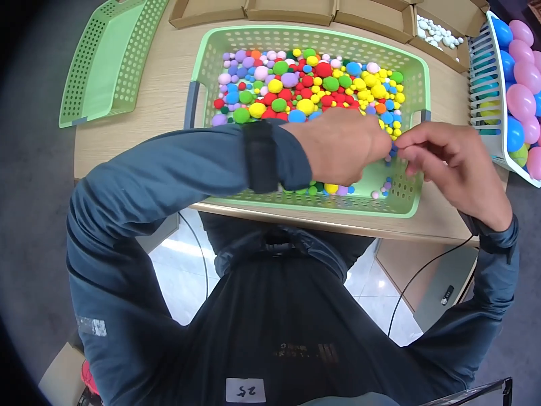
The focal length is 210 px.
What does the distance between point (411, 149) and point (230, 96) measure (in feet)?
0.884

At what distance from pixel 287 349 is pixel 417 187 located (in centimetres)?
27.7

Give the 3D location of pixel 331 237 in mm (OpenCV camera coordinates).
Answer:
(157, 91, 518)

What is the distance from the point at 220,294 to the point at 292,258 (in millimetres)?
171

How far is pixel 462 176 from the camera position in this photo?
0.429ft

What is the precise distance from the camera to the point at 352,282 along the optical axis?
119.0cm

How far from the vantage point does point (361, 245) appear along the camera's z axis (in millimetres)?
551

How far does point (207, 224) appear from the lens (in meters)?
0.594

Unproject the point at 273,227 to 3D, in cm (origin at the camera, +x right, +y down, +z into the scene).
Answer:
(0.6, 5.5, 47.4)

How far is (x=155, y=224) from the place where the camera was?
0.207m

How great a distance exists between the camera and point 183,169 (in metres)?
0.155

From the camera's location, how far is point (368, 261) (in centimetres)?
115.7

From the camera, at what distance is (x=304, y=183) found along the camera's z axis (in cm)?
18.3

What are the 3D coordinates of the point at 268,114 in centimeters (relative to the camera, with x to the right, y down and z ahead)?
(-0.6, -12.9, 28.6)

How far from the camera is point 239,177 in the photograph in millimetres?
168
